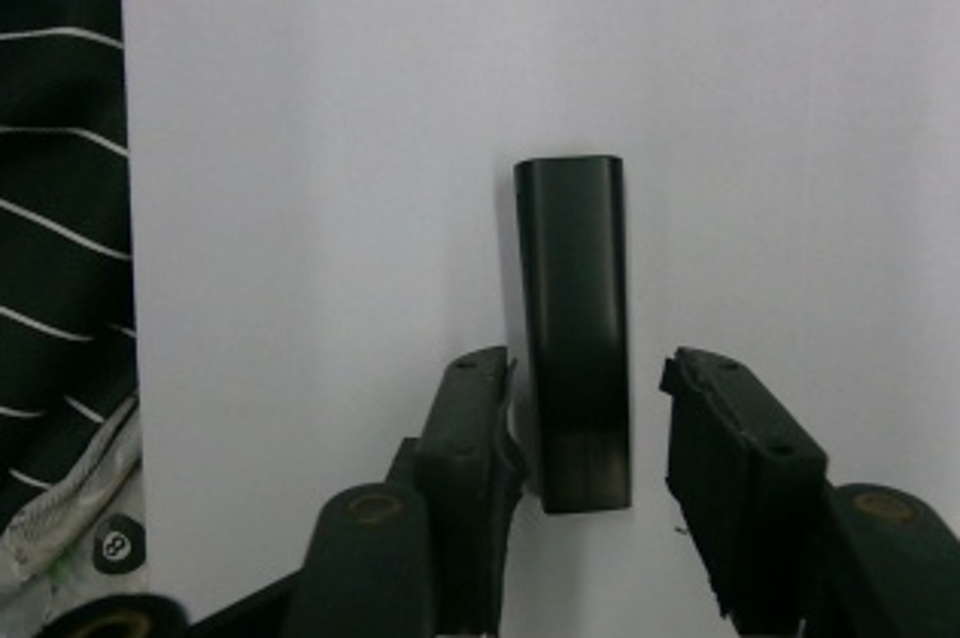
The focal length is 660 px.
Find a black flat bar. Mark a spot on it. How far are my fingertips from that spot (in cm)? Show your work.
Where the fingertips would meet: pixel (588, 402), depth: about 11.2 cm
Black flat bar: pixel (572, 323), depth: about 11.4 cm
Ahead = object depth - fingertip depth = 11.4 - 11.2 = 0.2 cm
Right of the fingertips: about -0.3 cm
Down from the fingertips: about -1.3 cm
Total distance = sqrt(ahead^2 + right^2 + down^2) = sqrt(0.2^2 + (-0.3)^2 + (-1.3)^2) = 1.3 cm
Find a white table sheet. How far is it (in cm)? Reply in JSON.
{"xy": [879, 183], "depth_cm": 12.2}
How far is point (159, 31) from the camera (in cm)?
11.3
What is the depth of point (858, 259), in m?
0.123
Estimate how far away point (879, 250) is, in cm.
12.3
